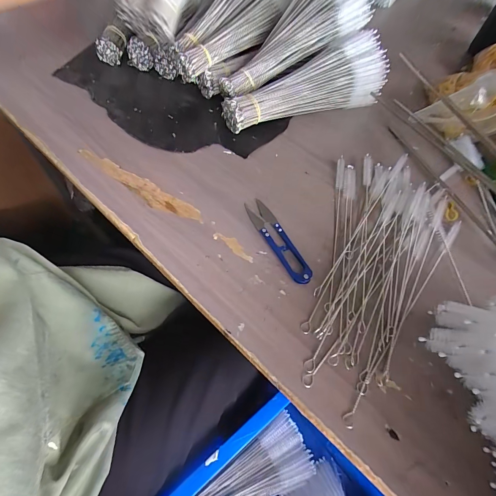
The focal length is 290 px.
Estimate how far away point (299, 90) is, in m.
0.40
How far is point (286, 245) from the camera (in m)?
0.32
